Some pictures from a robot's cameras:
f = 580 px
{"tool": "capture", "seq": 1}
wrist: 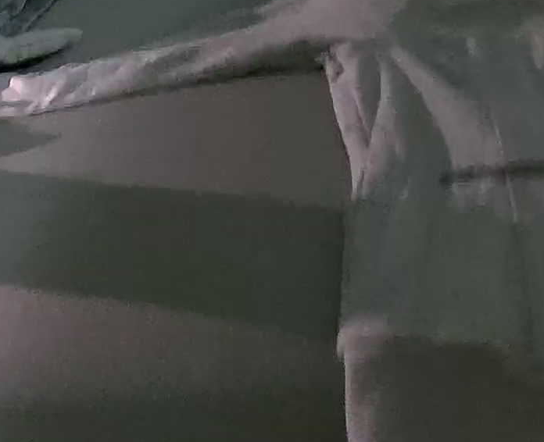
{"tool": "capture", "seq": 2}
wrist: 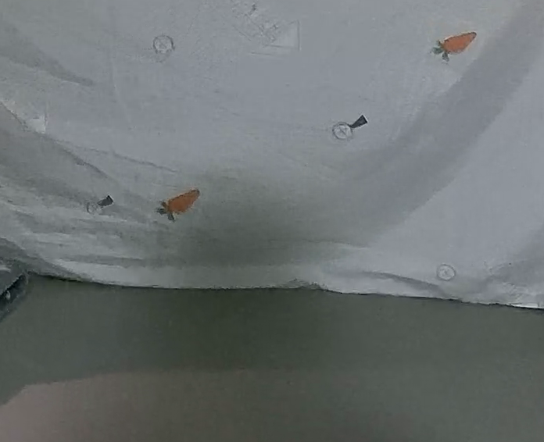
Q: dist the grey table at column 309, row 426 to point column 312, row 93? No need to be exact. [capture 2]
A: 50 cm.
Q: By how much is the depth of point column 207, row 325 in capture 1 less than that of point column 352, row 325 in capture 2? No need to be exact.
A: 57 cm.
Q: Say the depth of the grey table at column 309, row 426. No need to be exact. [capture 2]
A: 63 cm.
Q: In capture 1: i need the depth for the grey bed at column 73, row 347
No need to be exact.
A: 32 cm.
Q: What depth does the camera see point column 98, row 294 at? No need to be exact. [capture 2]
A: 94 cm.
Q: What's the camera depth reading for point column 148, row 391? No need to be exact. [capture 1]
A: 29 cm.
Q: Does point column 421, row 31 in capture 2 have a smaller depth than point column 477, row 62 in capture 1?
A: Nope.
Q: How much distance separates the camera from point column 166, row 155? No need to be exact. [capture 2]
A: 90 cm.
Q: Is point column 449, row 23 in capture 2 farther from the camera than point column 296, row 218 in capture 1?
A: Yep.
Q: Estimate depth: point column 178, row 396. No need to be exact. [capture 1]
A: 28 cm.
